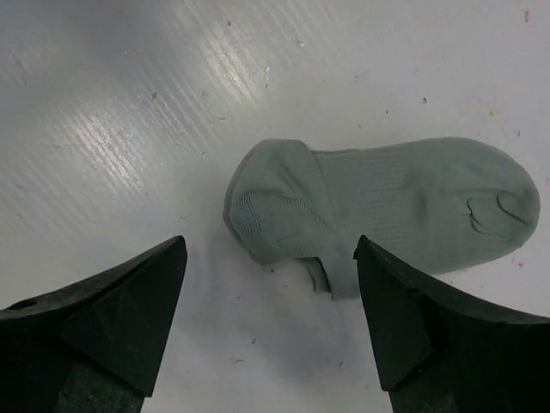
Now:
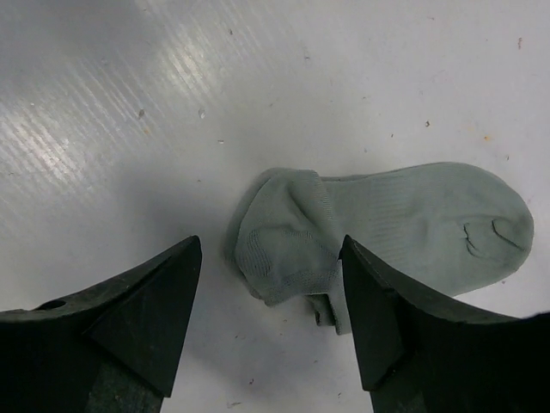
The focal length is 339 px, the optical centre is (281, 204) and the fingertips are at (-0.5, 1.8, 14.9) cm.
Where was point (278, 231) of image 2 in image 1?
[269, 196]
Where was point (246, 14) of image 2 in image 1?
[242, 6]
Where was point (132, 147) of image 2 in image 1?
[147, 123]
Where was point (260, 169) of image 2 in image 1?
[256, 141]
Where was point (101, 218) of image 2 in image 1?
[122, 184]
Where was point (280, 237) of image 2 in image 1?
[271, 201]
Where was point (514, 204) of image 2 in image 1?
[518, 178]
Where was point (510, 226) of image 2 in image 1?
[515, 201]
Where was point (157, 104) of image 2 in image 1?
[167, 87]
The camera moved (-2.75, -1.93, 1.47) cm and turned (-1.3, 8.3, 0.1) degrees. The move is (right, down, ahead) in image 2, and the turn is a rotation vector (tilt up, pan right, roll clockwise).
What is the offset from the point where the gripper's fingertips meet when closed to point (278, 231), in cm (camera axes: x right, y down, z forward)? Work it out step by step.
In image 1: (269, 196)
Lens distortion: small
Corrected for the turn = (269, 196) rotated by (1.3, -8.3, -0.1) degrees = (219, 188)
Disparity in x = 219 − 278 = -59 px
Pixels from centre = 219 − 281 = -62 px
Depth = (focal length × move right − pixels from centre × move ahead) / disparity = (339 × (-2.75) − (-62) × 1.47) / (-59) = (-932.25 − (-91.14)) / (-59) = -841.11 / (-59) = 14.3 cm
Right of the camera = (x − centre x) × depth / focal length = (278 − 281) × 14.3 / 339 = -0.1 cm
Down from the camera = (y − centre y) × depth / focal length = (231 − 204) × 14.3 / 339 = 1.1 cm
From the fingertips = (right, down, depth) − fingertips = (-0.1, 1.1, 14.3) − (-0.5, 1.8, 14.9) = (0.4, -0.7, -0.6) cm
Would the fingertips close on that exact spot? yes
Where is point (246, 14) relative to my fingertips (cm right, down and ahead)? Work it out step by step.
In image 1: (242, 6)
Lens distortion: small
Corrected for the turn = (242, 6) rotated by (1.3, -8.3, -0.1) degrees = (190, -10)
Disparity in x = 190 − 246 = -56 px
Pixels from centre = 190 − 281 = -91 px
Depth = (focal length × move right − pixels from centre × move ahead) / disparity = (339 × (-2.75) − (-91) × 1.47) / (-56) = (-932.25 − (-133.77)) / (-56) = -798.48 / (-56) = 14.3 cm
Right of the camera = (x − centre x) × depth / focal length = (246 − 281) × 14.3 / 339 = -1.5 cm
Down from the camera = (y − centre y) × depth / focal length = (14 − 204) × 14.3 / 339 = -8.0 cm
From the fingertips = (right, down, depth) − fingertips = (-1.5, -8.0, 14.3) − (-0.5, 1.8, 14.9) = (-1.0, -9.8, -0.6) cm
Would the fingertips close on that exact spot? no
